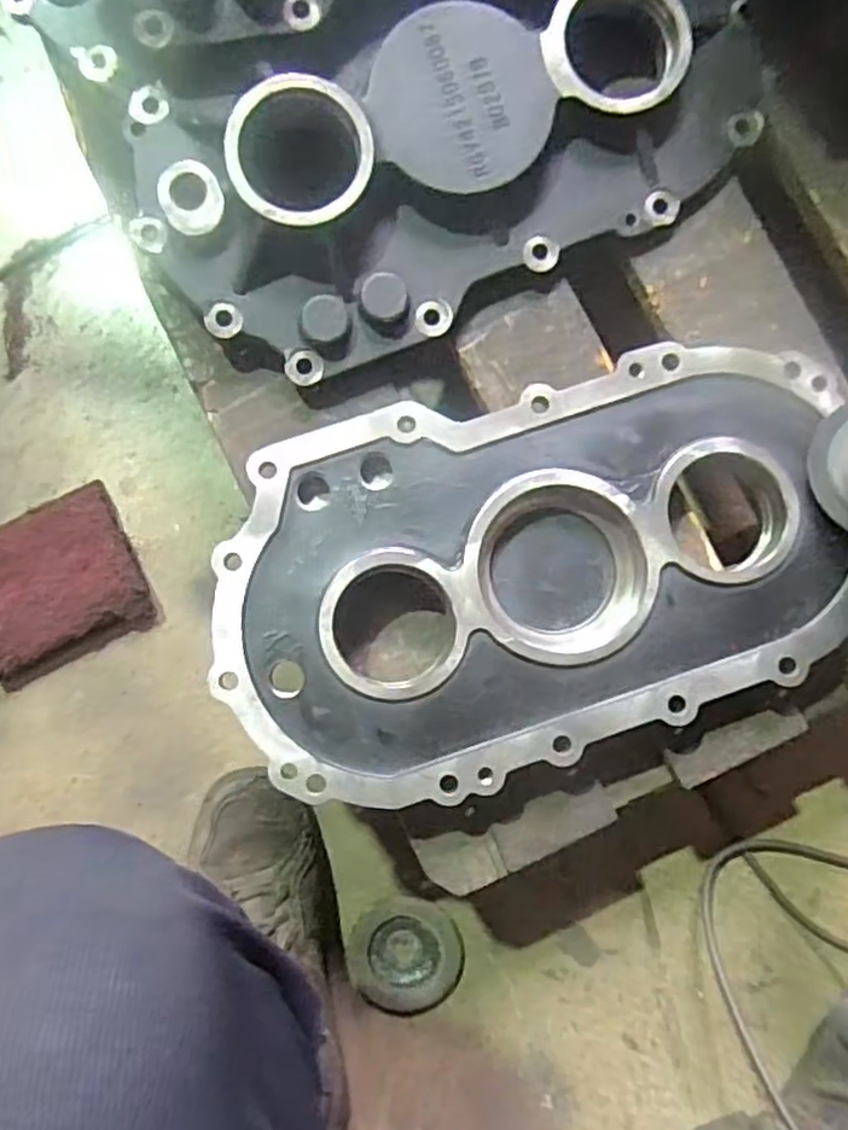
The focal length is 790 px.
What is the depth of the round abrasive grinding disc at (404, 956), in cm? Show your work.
Edge pixels: (404, 896), (404, 1016)
Real size: about 9.5 cm
Size in the image = 1016 - 896 = 120 px
Distance = focal length * real size / size in the image = 790 * 9.5 / 120 = 62.5 cm
